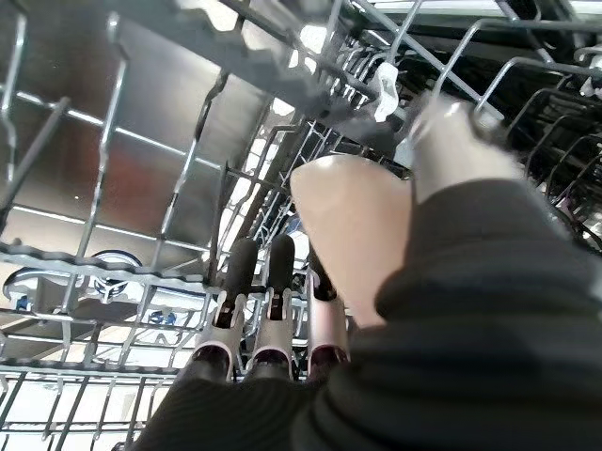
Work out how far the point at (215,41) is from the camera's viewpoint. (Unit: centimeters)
7.6 cm

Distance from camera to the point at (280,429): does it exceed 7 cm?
nope

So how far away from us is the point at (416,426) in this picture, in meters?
0.042 m

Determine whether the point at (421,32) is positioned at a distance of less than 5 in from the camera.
nope

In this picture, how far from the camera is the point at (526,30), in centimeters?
13.6 cm

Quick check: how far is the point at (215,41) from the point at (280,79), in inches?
0.8 in

